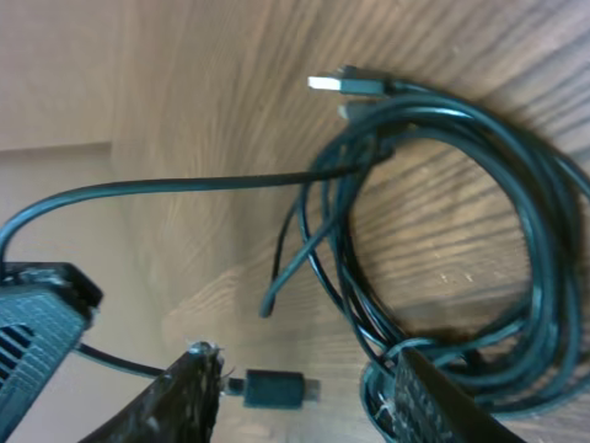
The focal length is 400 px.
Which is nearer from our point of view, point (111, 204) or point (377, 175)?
point (377, 175)

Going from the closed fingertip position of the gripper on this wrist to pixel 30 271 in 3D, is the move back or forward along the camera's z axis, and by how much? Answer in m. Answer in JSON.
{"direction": "forward", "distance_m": 0.019}

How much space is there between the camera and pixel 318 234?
21.2cm

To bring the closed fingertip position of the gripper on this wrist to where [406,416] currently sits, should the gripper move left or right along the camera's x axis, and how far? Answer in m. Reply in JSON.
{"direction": "right", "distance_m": 0.019}

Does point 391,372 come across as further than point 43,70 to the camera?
No

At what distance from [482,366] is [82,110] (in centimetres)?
74.7

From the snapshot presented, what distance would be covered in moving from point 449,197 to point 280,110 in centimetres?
13.3

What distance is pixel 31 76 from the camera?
593 mm

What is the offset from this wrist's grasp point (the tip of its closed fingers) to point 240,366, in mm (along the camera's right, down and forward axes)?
(-63, 121, 338)

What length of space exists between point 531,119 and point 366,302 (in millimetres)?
119

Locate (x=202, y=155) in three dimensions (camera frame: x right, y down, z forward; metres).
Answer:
(-0.091, -0.065, 0.396)

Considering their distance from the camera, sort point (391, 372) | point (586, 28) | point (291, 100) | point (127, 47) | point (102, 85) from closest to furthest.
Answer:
point (586, 28)
point (391, 372)
point (291, 100)
point (127, 47)
point (102, 85)

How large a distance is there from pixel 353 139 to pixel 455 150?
0.153 ft

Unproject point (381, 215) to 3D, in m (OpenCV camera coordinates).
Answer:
(0.043, -0.003, 0.197)

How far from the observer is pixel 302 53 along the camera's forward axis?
0.729 feet

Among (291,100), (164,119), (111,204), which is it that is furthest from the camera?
(111,204)

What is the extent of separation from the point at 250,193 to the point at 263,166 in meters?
0.04

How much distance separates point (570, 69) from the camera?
0.11m

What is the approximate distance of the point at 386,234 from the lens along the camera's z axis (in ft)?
0.64

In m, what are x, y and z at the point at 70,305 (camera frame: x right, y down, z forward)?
(-0.059, 0.022, 0.108)

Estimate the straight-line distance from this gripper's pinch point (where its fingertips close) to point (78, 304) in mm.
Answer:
65

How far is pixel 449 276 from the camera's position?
169 millimetres

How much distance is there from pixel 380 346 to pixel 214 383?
14.0 centimetres

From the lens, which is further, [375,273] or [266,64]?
[266,64]

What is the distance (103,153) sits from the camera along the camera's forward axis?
90.2cm

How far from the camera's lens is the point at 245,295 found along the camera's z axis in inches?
14.76

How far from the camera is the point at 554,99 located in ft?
0.39
